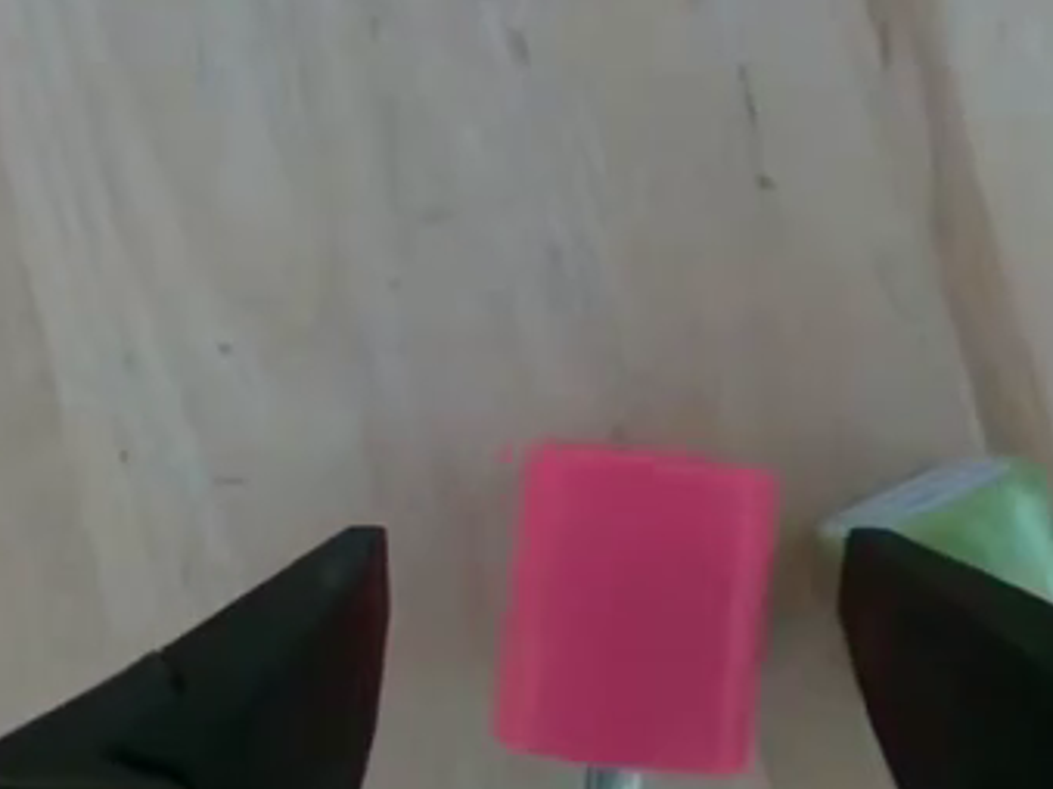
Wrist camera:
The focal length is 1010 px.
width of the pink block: 3.2 centimeters
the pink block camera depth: 12.6 centimeters
